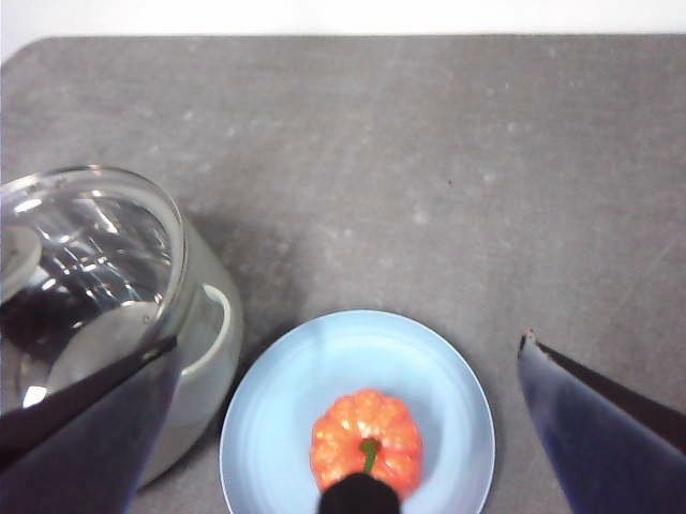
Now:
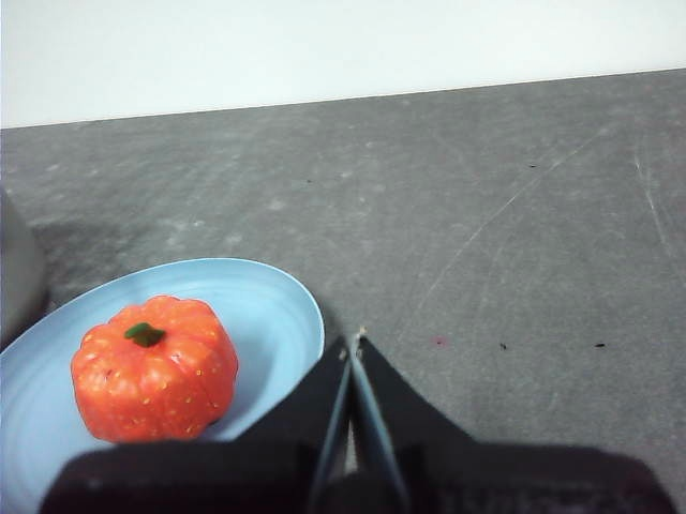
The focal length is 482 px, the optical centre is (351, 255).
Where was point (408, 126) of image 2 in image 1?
[556, 101]
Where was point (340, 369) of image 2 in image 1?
on the gripper
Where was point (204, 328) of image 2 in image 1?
[408, 440]
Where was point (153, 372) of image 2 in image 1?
hidden
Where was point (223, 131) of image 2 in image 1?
[349, 77]
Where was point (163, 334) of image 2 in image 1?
[380, 445]
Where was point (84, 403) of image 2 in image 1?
hidden
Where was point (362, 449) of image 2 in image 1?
on the gripper
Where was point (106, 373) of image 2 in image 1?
hidden
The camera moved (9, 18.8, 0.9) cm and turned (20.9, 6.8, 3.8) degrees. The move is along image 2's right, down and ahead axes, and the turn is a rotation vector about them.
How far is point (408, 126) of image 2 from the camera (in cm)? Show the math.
Match in image 1: (556, 101)
Lens distortion: small
Without the rotation = (556, 101) rotated by (-20.9, -6.8, -3.8) degrees = (479, 274)
Parallax in y = 274 - 126 = 148 px
Pixels from centre = 274 - 255 = 19 px
Depth = (focal length * move down - pixels from centre * move ahead) / parallax = (482 * 18.8 - 19 * 0.9) / 148 = (9061.6 - 17.1) / 148 = 9044.5 / 148 = 61.1 cm
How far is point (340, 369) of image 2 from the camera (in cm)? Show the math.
Match in image 1: it moves with the camera, so can't triangulate
Depth by eye: about 10.5 cm
